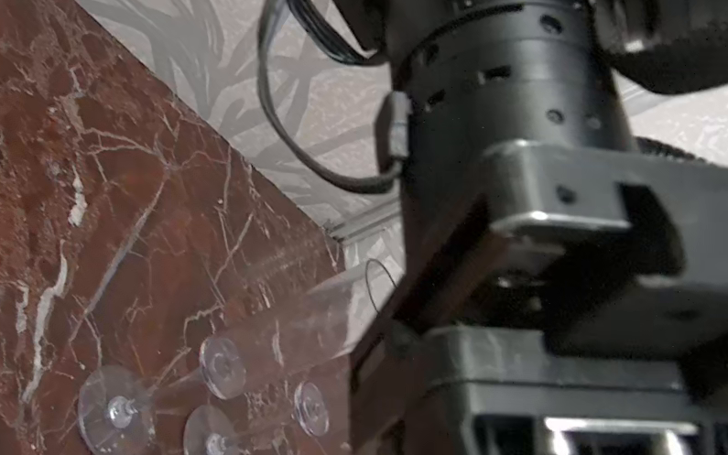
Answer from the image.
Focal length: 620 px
Q1. What depth would a depth sensor at the camera report for the surface at (478, 425)? Reply in plain English.
A1. About 10.2 cm from the camera.

Q2. What depth would a depth sensor at the camera report for the surface at (119, 248)? Reply in plain English.
A2. About 54.1 cm from the camera.

Q3. What depth would a depth sensor at the camera report for the surface at (425, 433)? Reply in plain English.
A3. About 10.7 cm from the camera.

Q4. What depth would a depth sensor at the camera report for the surface at (5, 120)? Reply in plain English.
A4. About 47.5 cm from the camera.

Q5. What depth would a depth sensor at the camera report for the surface at (161, 440)? Reply in plain English.
A5. About 51.0 cm from the camera.

Q6. What depth would a depth sensor at the camera report for the surface at (531, 18)? Reply in plain English.
A6. About 14.9 cm from the camera.

Q7. How far apart are the surface at (119, 248) and the surface at (161, 440) in real space, point to point? Reply in plain English.
A7. Best guess: 15.9 cm.

Q8. Is the surface at (202, 27) more distant from the camera than 100 cm?
A8. no

